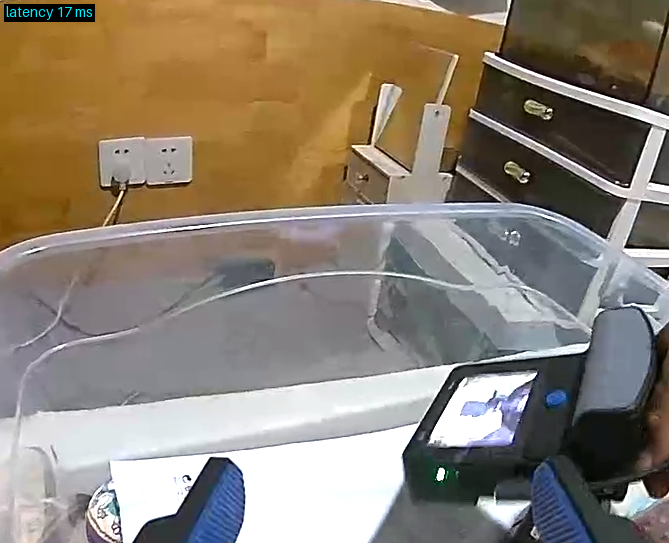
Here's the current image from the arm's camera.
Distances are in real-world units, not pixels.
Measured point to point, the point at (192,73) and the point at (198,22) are 0.090 m apart.
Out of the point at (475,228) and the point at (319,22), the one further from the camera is the point at (319,22).
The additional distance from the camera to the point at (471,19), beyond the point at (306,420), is 0.512 m.
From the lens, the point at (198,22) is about 0.824 m away.
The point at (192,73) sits 0.863 m from the camera.
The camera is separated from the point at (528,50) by 0.682 m.
